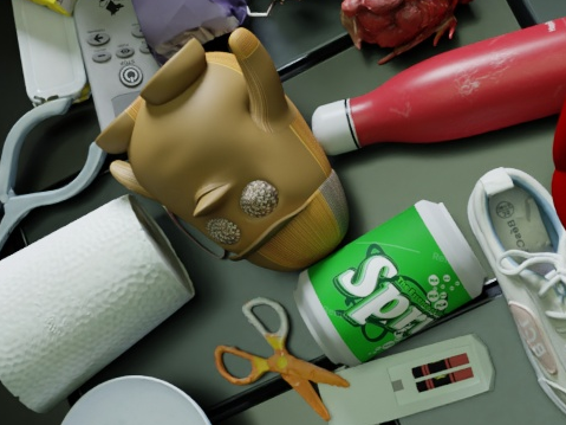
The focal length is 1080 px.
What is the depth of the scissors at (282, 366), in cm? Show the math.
Edges: (214, 350), (330, 418)
Real span parallel to the image plane ~ 11.4 cm
Span in the image = sqrt((330 - 214)**2 + (418 - 350)**2) = 134 px
Depth = focal length * real span / span in the image = 1080 * 11.4 / 134 = 91.9 cm
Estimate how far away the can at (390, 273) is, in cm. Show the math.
Edges: (309, 333), (467, 240)
Real span parallel to the image plane ~ 14.7 cm
Span in the image = sqrt((467 - 309)**2 + (333 - 240)**2) = 183 px
Depth = focal length * real span / span in the image = 1080 * 14.7 / 183 = 86.8 cm
